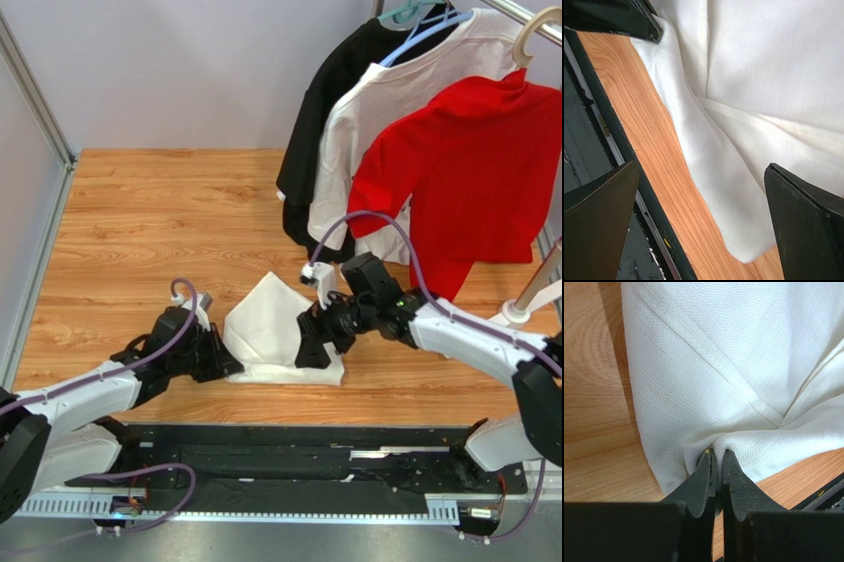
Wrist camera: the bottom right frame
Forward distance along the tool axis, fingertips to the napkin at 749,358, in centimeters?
Something like 5 centimeters.
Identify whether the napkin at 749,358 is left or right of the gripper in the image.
Right for the napkin at 749,358.
